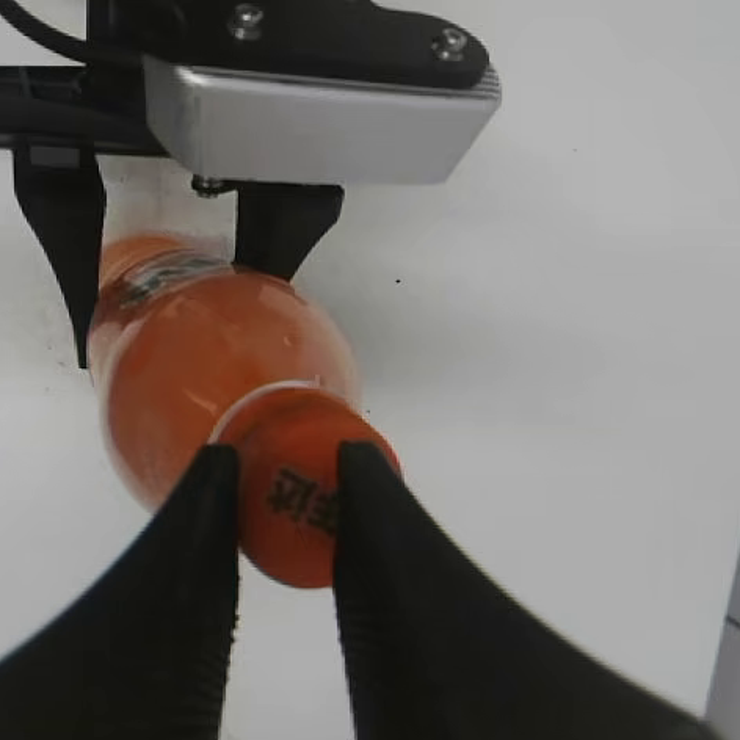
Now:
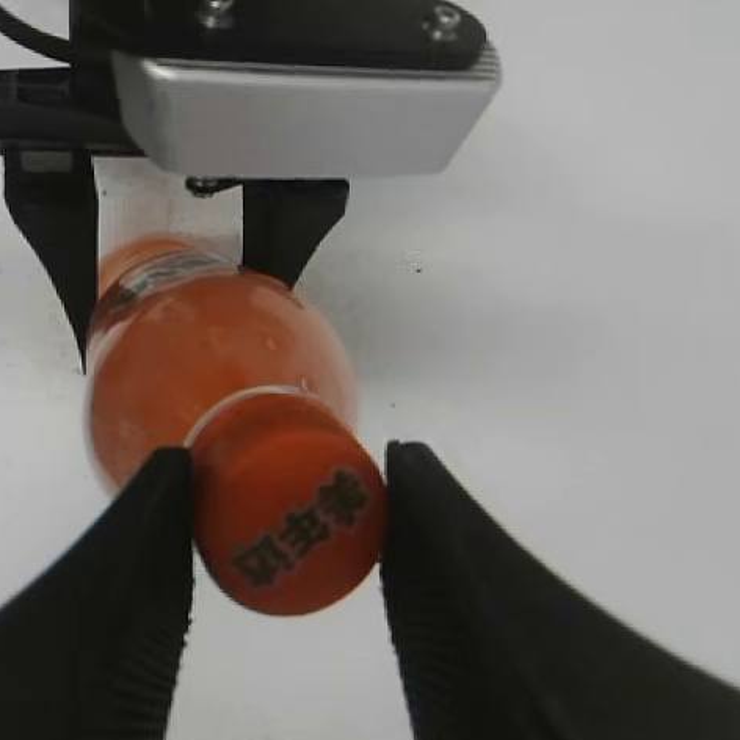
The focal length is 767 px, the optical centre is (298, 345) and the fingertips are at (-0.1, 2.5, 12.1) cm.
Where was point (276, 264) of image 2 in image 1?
[273, 264]
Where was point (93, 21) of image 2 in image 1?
[131, 27]
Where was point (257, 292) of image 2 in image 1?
[265, 292]
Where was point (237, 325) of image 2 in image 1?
[251, 323]
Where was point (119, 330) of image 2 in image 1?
[136, 325]
